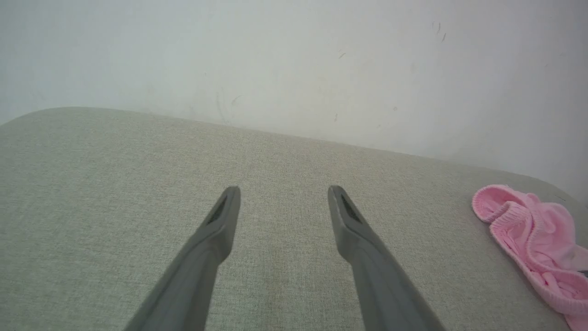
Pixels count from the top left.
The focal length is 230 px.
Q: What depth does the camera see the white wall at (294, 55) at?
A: 44.0 cm.
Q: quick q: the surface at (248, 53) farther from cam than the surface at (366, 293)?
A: Yes.
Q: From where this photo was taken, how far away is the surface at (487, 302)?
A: 19.6 cm.
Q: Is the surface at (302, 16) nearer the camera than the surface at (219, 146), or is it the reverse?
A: The surface at (219, 146).
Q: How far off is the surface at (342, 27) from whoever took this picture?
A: 40.9 cm.
